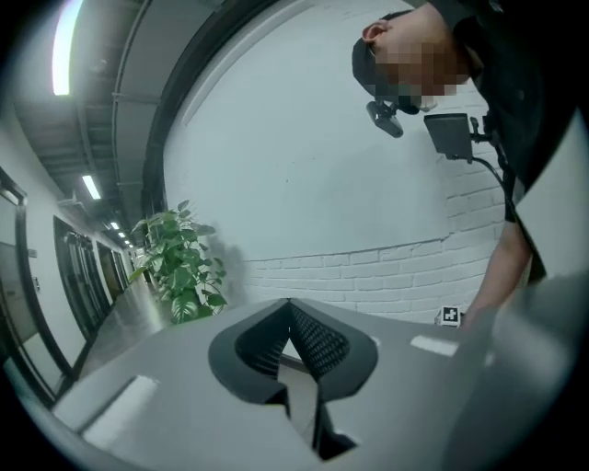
The scene depth at the spot at pixel <165, 228> is 716 millimeters.
Comparing how far the spot at pixel <214, 224> and the spot at pixel <189, 229> are from the camera, the farther is the spot at pixel <214, 224>.
Measured from the camera, the spot at pixel <314, 168> is 551 millimeters away.
The distance between the lens and the spot at pixel <410, 182> is 377 millimeters.
Given the spot at pixel <194, 172> and the spot at pixel <251, 241>, the farther one from the lens is the spot at pixel <194, 172>.
